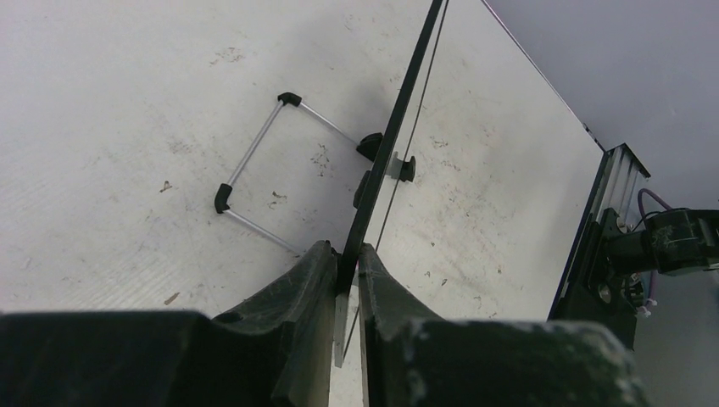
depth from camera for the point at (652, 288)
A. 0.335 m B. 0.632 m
B.
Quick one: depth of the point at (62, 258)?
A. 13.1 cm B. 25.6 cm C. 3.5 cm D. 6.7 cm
B.
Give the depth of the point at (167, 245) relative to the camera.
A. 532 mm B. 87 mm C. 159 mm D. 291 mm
D.
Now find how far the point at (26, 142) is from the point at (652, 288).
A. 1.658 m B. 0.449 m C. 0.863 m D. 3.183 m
C.
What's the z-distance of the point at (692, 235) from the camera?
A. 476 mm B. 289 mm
A.
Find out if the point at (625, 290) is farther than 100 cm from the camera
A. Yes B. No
B.
